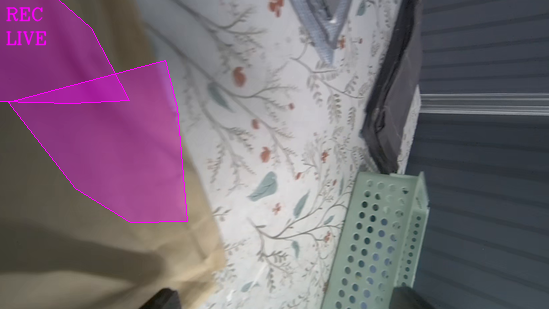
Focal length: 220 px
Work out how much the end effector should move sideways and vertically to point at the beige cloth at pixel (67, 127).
81 millimeters to the left / 64 millimeters up
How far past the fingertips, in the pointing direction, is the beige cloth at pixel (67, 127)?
Approximately 20 millimeters
